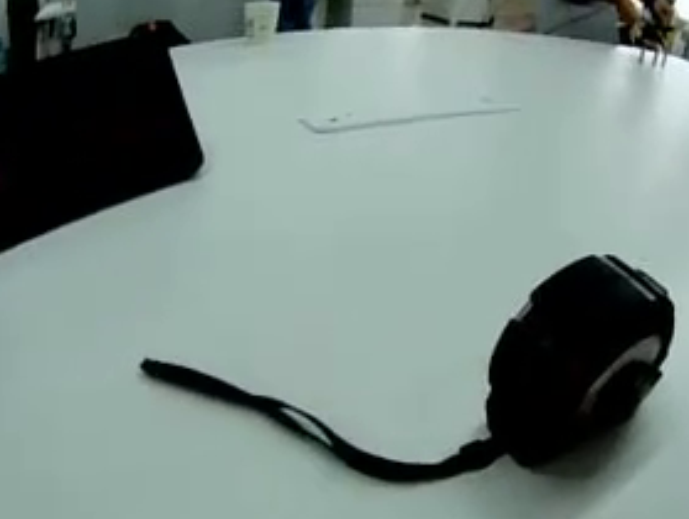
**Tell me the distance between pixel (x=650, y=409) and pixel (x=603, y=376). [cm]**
9.8 cm

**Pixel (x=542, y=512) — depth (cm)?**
19.2 cm

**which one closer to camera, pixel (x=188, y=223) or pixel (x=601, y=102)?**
pixel (x=188, y=223)

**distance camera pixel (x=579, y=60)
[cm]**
110.9 cm

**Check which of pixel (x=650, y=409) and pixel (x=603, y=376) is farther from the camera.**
pixel (x=650, y=409)

